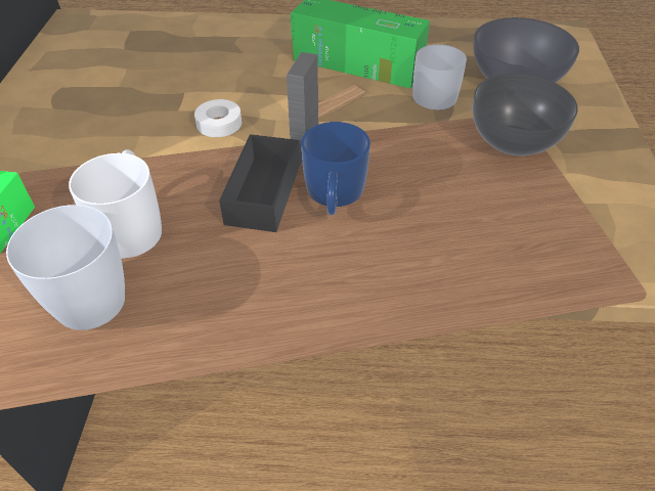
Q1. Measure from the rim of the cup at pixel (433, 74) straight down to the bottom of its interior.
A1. 6.2 centimeters

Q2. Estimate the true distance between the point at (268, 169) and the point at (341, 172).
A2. 12.9 centimeters

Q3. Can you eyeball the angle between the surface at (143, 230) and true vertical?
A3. 3 deg

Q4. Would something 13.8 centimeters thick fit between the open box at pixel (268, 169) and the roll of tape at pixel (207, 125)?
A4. No

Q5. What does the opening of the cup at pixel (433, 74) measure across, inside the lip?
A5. 6.6 centimeters

